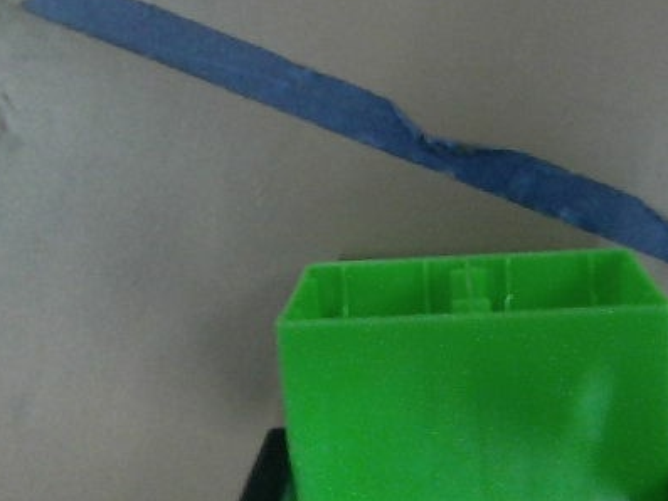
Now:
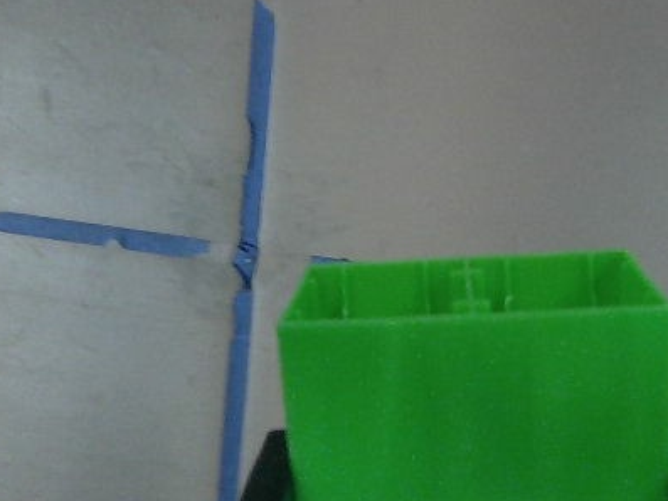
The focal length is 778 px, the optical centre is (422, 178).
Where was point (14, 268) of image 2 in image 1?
out of view
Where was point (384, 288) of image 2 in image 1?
moved
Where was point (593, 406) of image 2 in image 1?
moved
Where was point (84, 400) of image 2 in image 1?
out of view
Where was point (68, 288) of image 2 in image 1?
out of view
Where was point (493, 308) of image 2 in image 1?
moved
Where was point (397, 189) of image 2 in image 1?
out of view
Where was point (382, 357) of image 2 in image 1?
moved
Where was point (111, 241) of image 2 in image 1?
out of view
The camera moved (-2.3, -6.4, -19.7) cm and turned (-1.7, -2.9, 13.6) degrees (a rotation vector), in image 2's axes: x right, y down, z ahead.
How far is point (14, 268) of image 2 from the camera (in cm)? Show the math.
In image 1: out of view, so can't triangulate
Depth by eye ≈ 35.9 cm
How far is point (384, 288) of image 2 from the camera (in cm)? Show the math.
In image 1: it moved, so can't triangulate
Depth by eye ≈ 14.9 cm
